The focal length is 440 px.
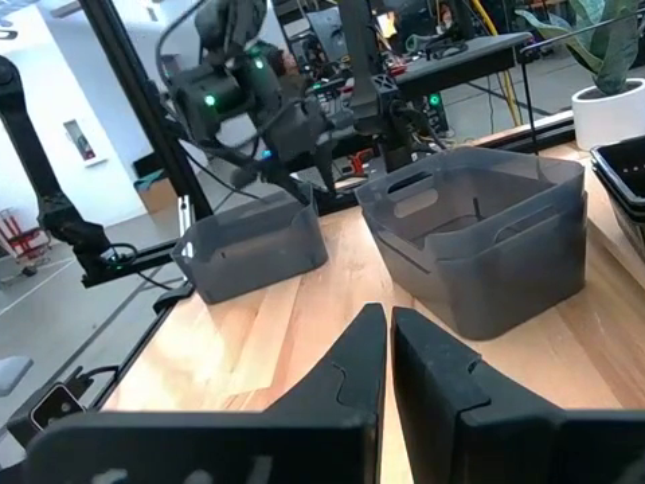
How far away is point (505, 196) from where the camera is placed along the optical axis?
17.07 inches

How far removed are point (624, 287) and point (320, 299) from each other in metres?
0.298

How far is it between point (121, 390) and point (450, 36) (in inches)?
51.00

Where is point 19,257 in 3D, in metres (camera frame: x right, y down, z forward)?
(-2.771, 0.143, 4.159)

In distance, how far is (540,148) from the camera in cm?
68.7

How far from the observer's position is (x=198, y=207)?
2.636ft

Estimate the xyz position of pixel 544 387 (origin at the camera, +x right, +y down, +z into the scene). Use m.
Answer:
(0.148, 0.097, 0.278)

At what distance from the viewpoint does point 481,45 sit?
1.088 meters

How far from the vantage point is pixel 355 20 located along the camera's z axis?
61.4cm

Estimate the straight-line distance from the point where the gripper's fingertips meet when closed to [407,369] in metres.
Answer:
0.026

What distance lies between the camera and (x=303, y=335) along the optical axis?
44.5cm

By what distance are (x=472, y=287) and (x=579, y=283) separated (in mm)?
109

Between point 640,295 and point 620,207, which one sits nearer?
point 620,207

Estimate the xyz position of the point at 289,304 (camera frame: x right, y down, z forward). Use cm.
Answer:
(-3.8, 7.4, 51.7)

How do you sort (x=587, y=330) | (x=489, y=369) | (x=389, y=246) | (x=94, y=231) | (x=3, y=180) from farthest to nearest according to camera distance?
1. (x=3, y=180)
2. (x=94, y=231)
3. (x=389, y=246)
4. (x=587, y=330)
5. (x=489, y=369)

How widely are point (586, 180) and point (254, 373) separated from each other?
0.388 metres

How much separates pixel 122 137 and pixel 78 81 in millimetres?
615

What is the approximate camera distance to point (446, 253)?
30.4 cm

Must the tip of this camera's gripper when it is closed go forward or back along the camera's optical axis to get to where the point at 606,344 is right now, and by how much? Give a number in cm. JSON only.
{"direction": "forward", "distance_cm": 18.3}

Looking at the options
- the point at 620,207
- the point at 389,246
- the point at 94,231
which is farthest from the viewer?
the point at 94,231

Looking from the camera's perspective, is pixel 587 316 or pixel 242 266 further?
pixel 242 266

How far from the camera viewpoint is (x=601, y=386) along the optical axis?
264mm

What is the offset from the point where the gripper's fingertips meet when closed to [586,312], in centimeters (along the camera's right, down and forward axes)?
(18.9, 3.6, 21.7)

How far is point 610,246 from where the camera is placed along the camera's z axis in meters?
0.325

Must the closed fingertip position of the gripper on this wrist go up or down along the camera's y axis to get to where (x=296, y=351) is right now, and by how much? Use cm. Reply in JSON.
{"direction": "down", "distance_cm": 8.6}

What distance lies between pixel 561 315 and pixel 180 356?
391 millimetres

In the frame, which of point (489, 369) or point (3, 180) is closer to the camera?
point (489, 369)
